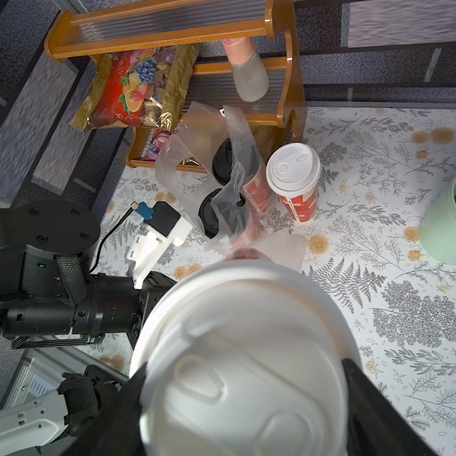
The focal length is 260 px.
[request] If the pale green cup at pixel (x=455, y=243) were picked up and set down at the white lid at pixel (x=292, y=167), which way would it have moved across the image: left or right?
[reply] left
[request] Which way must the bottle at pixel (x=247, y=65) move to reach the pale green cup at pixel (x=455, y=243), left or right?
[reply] right
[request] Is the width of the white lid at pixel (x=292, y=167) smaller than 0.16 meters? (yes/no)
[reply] yes
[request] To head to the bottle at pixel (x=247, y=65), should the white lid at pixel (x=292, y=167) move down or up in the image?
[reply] up
